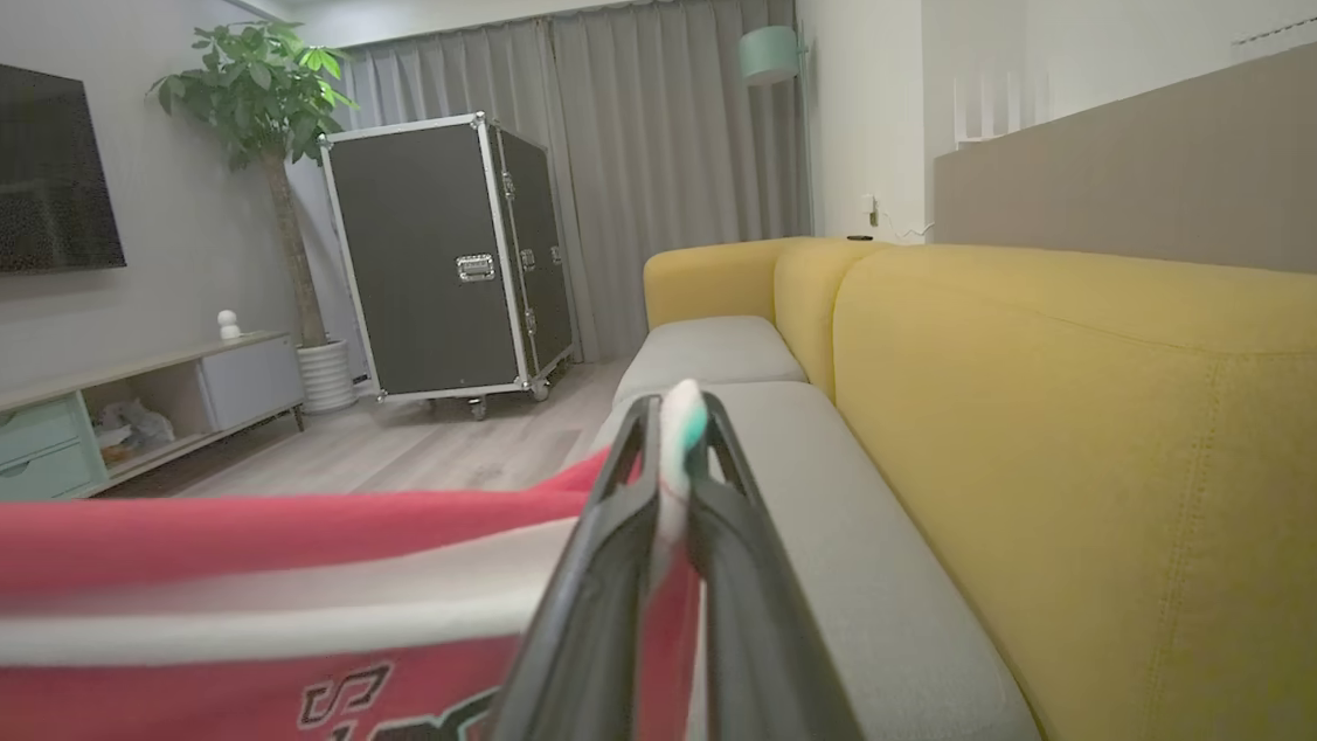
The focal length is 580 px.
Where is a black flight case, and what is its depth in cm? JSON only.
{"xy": [436, 250], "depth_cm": 240.9}
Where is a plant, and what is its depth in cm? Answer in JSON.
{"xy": [254, 87], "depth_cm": 251.4}
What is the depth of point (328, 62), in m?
2.768
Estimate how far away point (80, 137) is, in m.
2.013
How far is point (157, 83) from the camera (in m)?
2.411
